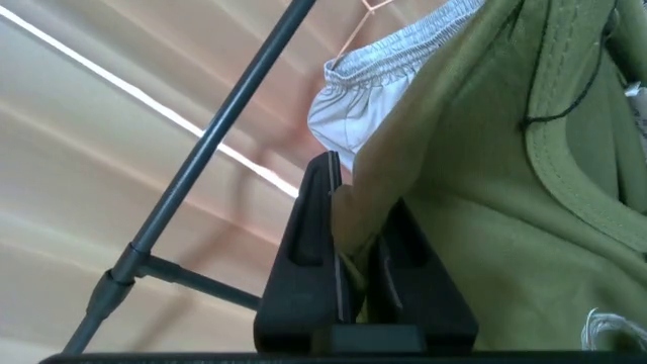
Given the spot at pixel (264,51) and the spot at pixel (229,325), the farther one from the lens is the spot at pixel (229,325).
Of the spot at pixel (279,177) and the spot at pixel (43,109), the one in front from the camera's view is the spot at pixel (43,109).
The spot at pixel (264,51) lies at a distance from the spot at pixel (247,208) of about 13.3 in.
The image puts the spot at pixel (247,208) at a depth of 25.1 in.
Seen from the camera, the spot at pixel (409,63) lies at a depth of 18.8 in.
